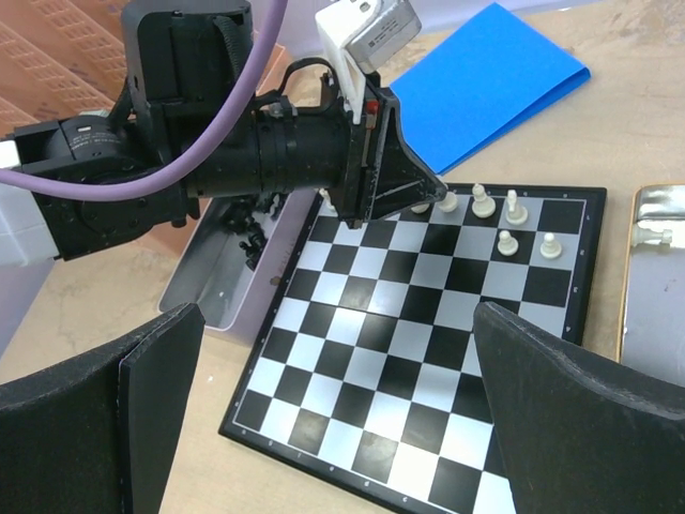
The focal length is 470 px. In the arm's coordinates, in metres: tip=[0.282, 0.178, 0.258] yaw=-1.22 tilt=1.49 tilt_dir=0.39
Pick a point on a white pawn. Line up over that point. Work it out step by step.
White pawn: at (485, 206)
Where the gripper would land: (490, 450)
Gap right in the picture ~ 0.034 m
Gap up in the picture ~ 0.195 m
Picture right, in the arm's axes = (cos(yaw), sin(yaw)) = (cos(-1.22), sin(-1.22)) = (0.344, -0.939)
Picture up, in the arm's axes = (-sin(yaw), cos(yaw)) = (0.939, 0.344)
Move = gap right * picture right + gap up * picture up = 0.034 * (0.344, -0.939) + 0.195 * (0.939, 0.344) = (0.195, 0.035) m
Target = tip + move = (0.282, 0.178) + (0.195, 0.035) = (0.477, 0.213) m
Length of the move = sqrt(0.195**2 + 0.035**2) = 0.198 m
Lined up to begin with (within 0.02 m)? 0.198 >= 0.02, so no
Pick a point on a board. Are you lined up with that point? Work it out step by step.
Board: at (360, 402)
Where the gripper would land: (490, 450)
Gap right in the picture ~ -0.095 m
Gap up in the picture ~ 0.045 m
Picture right, in the arm's axes = (cos(yaw), sin(yaw)) = (cos(-1.22), sin(-1.22)) = (0.344, -0.939)
Picture up, in the arm's axes = (-sin(yaw), cos(yaw)) = (0.939, 0.344)
Move = gap right * picture right + gap up * picture up = -0.095 * (0.344, -0.939) + 0.045 * (0.939, 0.344) = (0.010, 0.105) m
Target = tip + move = (0.282, 0.178) + (0.010, 0.105) = (0.292, 0.283) m
Length of the move = sqrt(0.010**2 + 0.105**2) = 0.105 m
Lined up (within 0.02 m)? 0.105 >= 0.02, so no
